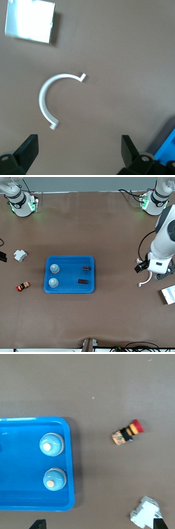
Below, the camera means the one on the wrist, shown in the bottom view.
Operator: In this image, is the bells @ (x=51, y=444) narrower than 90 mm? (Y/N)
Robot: Y
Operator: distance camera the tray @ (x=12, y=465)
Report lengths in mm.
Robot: 527 mm
